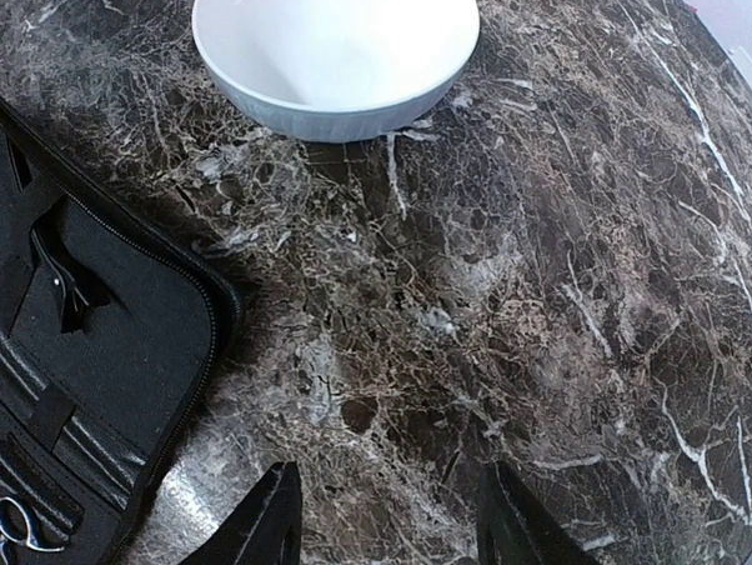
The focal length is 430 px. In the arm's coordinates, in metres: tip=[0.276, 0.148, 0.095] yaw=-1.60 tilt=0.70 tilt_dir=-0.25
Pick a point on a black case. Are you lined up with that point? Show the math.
Black case: at (118, 321)
Where the gripper would land if lowered vertically: (354, 431)
Offset right in the image ~ -0.100 m
Offset up in the image ~ 0.043 m
Image right, in the arm's axes = (cos(yaw), sin(yaw)) = (cos(-1.60), sin(-1.60)) = (-0.029, -1.000)
Image up, in the arm's axes = (-sin(yaw), cos(yaw)) = (1.000, -0.029)
Move = offset right * image right + offset up * image up = -0.100 * (-0.029, -1.000) + 0.043 * (1.000, -0.029) = (0.046, 0.099) m
Target = tip + move = (0.276, 0.148) + (0.046, 0.099) = (0.322, 0.247) m
Distance to move = sqrt(0.046**2 + 0.099**2) = 0.109 m
Lined up (within 0.02 m)? 0.109 >= 0.02, so no
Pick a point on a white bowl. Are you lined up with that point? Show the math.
White bowl: at (331, 53)
Where the gripper would land if lowered vertically: (354, 431)
Offset right in the image ~ -0.015 m
Offset up in the image ~ 0.183 m
Image right, in the arm's axes = (cos(yaw), sin(yaw)) = (cos(-1.60), sin(-1.60)) = (-0.029, -1.000)
Image up, in the arm's axes = (-sin(yaw), cos(yaw)) = (1.000, -0.029)
Move = offset right * image right + offset up * image up = -0.015 * (-0.029, -1.000) + 0.183 * (1.000, -0.029) = (0.183, 0.010) m
Target = tip + move = (0.276, 0.148) + (0.183, 0.010) = (0.459, 0.158) m
Distance to move = sqrt(0.183**2 + 0.010**2) = 0.183 m
Lined up (within 0.02 m)? 0.183 >= 0.02, so no
